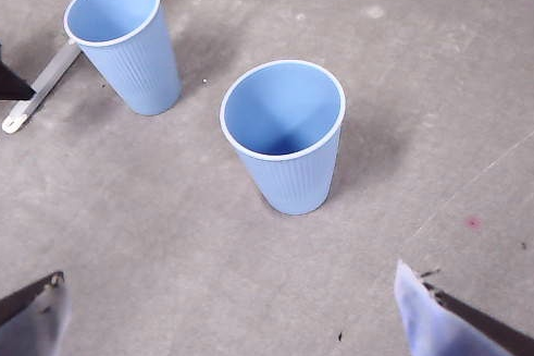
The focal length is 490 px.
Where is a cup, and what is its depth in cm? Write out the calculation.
Pixel: (283, 111)
Opposite edges: (265, 198), (292, 59)
Apparent size = √((292 - 265)² + (198 - 59)²) = 142 px
Real size ≈ 10.6 cm
Depth = focal length · real size / apparent size = 490 · 10.6 / 142 = 36.6 cm
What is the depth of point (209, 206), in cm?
42.2
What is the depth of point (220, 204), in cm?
42.1
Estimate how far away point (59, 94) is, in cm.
52.2
